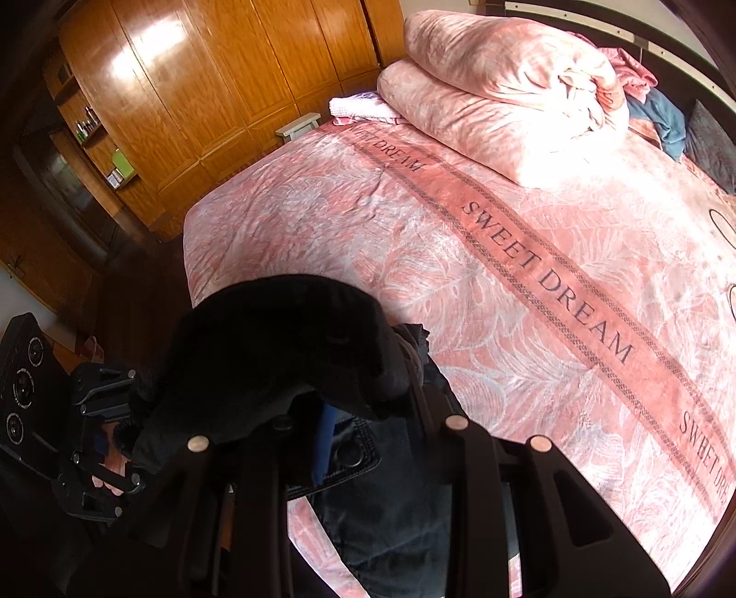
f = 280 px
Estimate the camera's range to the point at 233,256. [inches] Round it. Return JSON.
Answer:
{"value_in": 24}
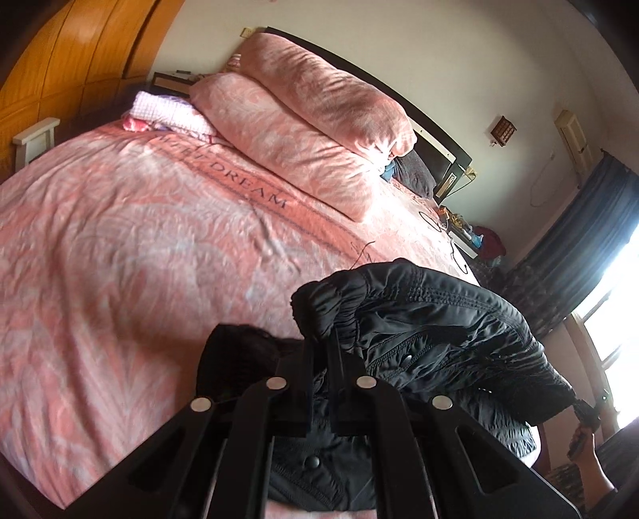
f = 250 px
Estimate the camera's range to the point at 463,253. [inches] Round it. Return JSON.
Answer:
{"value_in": 77}
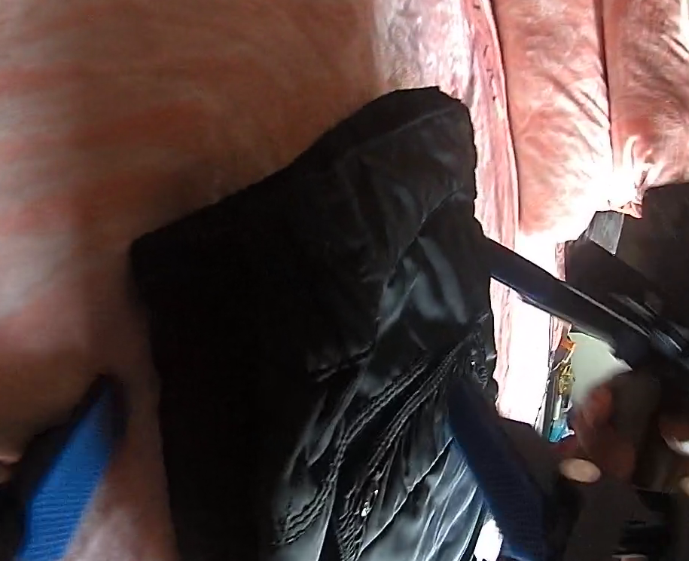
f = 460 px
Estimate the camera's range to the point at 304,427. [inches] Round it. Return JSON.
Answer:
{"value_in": 4}
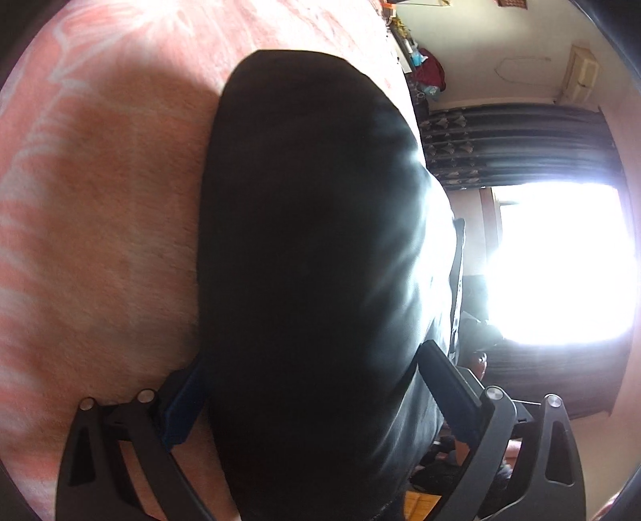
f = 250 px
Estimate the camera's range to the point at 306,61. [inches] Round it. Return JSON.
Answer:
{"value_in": 3}
